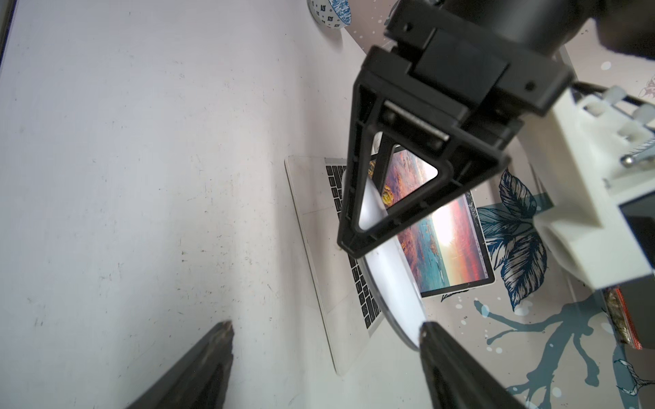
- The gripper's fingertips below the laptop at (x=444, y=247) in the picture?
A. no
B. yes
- B
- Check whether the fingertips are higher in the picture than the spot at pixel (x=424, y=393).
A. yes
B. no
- A
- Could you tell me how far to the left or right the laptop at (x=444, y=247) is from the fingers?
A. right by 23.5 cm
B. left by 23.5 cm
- A
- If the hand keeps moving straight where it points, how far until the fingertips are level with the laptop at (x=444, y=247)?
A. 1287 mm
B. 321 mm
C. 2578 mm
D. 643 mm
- B
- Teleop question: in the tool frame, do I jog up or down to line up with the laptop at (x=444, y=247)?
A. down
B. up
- A
